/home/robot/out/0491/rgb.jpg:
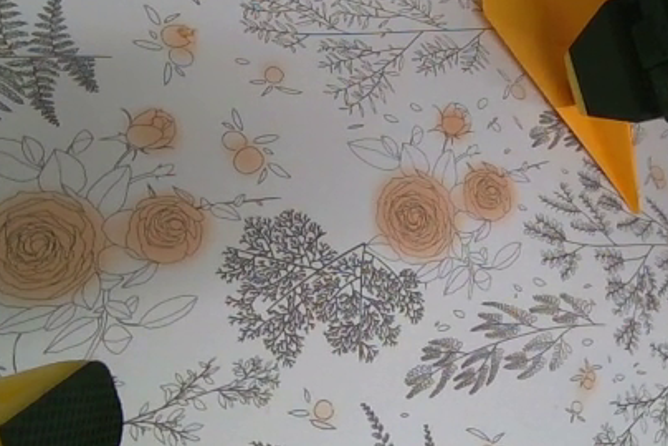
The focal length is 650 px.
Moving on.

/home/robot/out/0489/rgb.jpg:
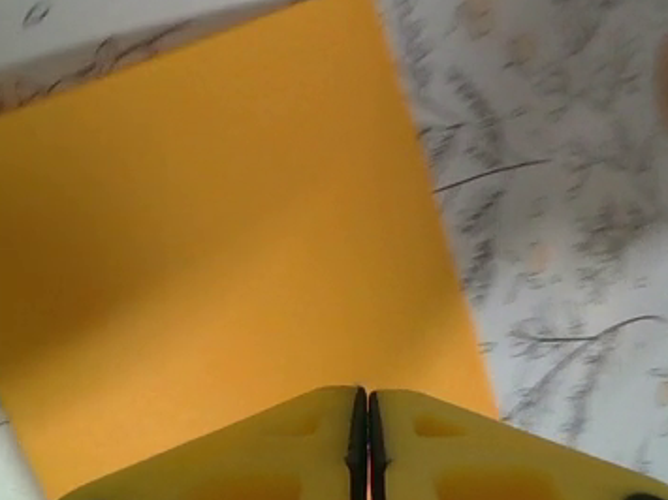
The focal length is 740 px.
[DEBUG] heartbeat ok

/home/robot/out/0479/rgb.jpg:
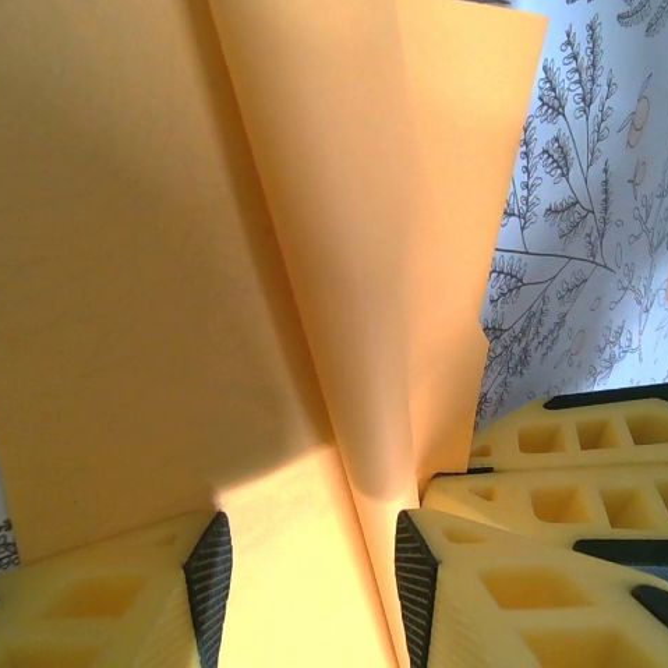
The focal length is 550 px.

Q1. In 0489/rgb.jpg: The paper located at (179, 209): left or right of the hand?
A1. Left.

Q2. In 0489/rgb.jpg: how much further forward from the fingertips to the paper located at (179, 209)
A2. 0.039 meters.

